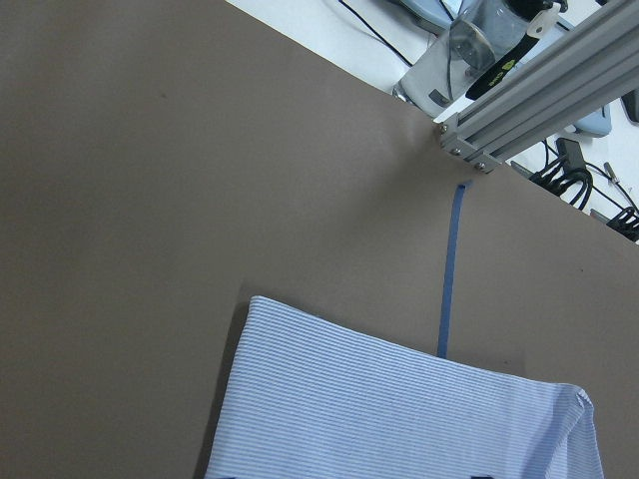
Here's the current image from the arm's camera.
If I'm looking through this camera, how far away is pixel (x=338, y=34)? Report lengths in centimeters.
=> Depth: 60.0 centimeters.
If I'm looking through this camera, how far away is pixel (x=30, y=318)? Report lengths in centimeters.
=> Depth: 26.0 centimeters.
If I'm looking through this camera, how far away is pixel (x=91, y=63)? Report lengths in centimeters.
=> Depth: 32.3 centimeters.
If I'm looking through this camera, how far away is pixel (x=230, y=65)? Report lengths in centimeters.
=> Depth: 37.8 centimeters.
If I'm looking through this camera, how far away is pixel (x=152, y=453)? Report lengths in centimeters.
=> Depth: 26.8 centimeters.
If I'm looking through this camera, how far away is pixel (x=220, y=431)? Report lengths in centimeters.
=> Depth: 28.6 centimeters.
